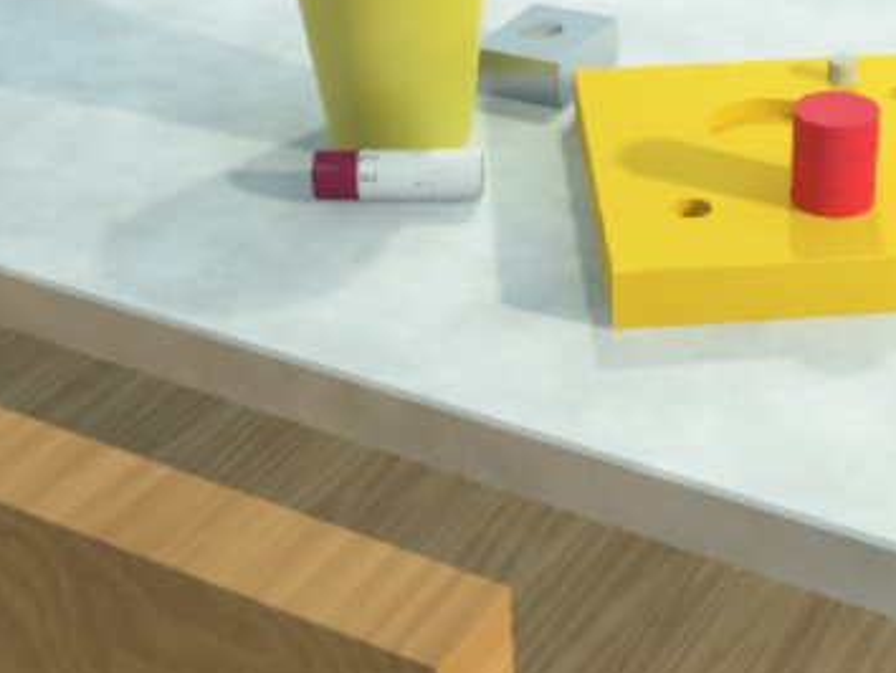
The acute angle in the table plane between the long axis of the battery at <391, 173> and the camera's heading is 82°.
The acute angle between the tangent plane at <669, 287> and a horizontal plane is 90°.
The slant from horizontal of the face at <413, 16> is 83°.
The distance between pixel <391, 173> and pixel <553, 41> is 13.6 cm.
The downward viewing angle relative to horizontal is 32°.
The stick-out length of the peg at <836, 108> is 3.9 cm.
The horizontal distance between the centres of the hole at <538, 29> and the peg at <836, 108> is 21.5 cm.
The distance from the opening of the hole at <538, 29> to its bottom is 0.3 cm.
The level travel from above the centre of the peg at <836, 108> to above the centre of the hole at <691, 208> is 5.6 cm.
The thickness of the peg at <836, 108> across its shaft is 3.3 cm.
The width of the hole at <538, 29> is 2.3 cm.
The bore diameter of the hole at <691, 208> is 1.6 cm.
